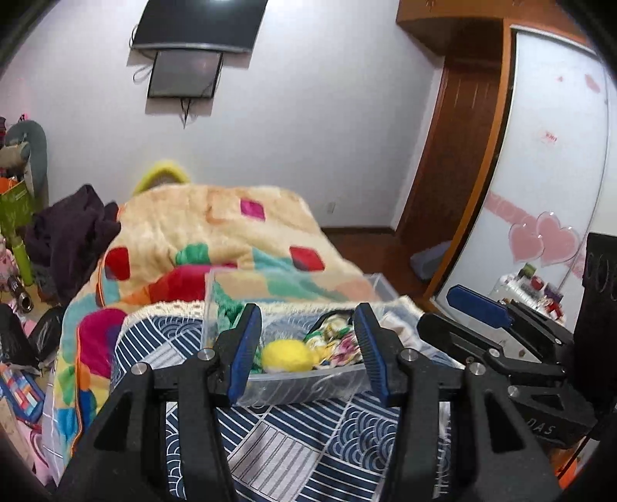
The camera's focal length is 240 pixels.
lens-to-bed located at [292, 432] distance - 192 mm
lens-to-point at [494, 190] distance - 978 mm
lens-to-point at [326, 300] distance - 395 mm
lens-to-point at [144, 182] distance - 1142 mm
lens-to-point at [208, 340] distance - 194 mm
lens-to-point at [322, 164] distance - 1711 mm
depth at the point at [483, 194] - 1027 mm
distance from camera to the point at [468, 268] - 1160 mm
